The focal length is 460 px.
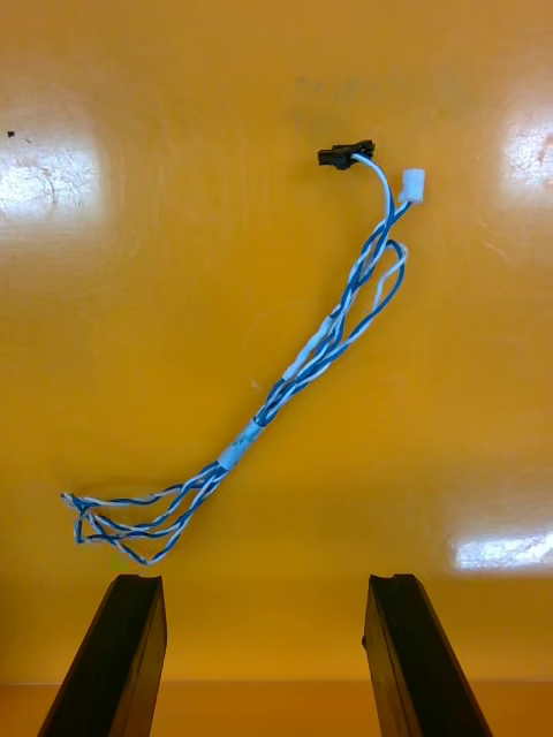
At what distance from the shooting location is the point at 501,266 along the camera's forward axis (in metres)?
0.130

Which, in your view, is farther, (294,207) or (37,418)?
(37,418)

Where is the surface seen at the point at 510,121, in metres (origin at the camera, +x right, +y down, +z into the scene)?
(0.065, -0.066, 0.120)

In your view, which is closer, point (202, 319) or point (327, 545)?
point (202, 319)

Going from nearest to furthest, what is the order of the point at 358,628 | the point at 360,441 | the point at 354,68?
1. the point at 354,68
2. the point at 360,441
3. the point at 358,628

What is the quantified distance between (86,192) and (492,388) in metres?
0.135

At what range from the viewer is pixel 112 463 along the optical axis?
0.153m

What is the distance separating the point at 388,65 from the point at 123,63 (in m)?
0.070

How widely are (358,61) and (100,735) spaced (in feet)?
0.500

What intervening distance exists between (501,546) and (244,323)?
117 mm

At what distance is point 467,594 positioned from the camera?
0.162 meters

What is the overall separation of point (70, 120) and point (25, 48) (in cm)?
2.0

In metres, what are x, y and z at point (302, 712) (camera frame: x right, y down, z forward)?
(0.013, 0.128, 0.167)

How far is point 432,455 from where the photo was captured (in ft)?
0.484

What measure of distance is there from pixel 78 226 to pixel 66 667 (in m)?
0.169

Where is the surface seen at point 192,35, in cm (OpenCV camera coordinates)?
(-1.9, -8.7, 11.8)

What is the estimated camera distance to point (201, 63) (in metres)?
0.119

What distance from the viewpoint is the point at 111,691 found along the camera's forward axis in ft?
0.243

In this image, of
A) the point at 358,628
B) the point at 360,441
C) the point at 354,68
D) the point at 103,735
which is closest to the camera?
the point at 103,735

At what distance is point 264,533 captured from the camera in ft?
0.519

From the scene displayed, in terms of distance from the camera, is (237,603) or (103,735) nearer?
(103,735)

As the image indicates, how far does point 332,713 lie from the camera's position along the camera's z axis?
0.166 m

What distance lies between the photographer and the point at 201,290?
0.446 ft
